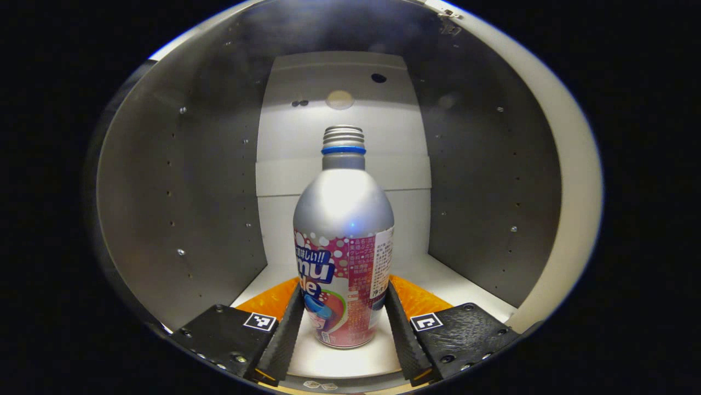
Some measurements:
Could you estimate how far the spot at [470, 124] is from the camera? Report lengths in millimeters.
188
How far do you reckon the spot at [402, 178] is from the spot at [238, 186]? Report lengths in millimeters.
294
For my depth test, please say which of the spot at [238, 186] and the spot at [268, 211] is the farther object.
spot at [268, 211]
